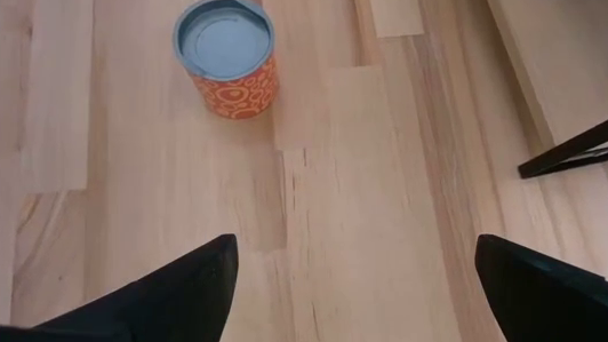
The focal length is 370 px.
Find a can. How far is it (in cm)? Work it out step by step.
Location: (224, 29)
Opposite edges: (181, 61), (272, 53)
Apparent size = √((272 − 181)² + (61 − 53)²) = 91 px
Actual size ≈ 5.7 cm
Distance from the camera = focal length × actual size / apparent size = 370 × 5.7 / 91 = 23.2 cm
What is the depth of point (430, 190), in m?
0.281
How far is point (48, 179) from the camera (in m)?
0.266
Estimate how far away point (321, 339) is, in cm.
24.9
